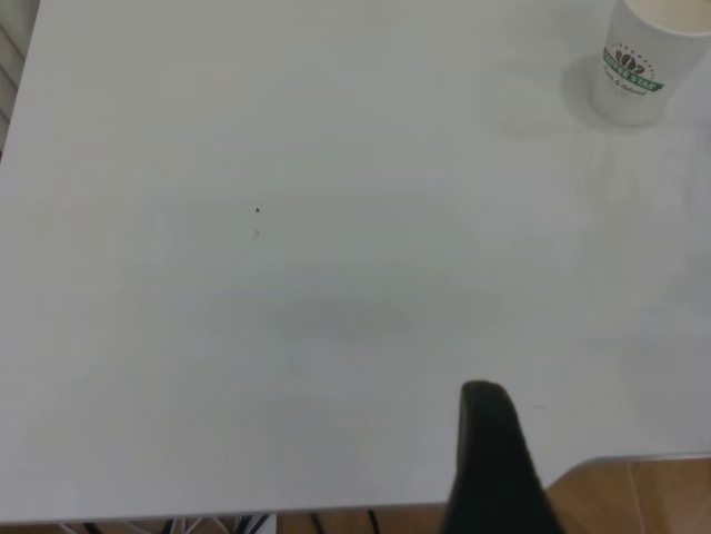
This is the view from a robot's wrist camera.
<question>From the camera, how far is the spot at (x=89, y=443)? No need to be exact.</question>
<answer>47 cm</answer>
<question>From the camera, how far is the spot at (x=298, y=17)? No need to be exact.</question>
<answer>65 cm</answer>
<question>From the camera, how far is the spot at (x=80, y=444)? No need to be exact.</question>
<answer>47 cm</answer>
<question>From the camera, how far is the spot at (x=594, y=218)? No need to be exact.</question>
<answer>55 cm</answer>
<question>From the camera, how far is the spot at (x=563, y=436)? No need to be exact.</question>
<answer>47 cm</answer>
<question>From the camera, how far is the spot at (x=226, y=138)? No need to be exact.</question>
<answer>59 cm</answer>
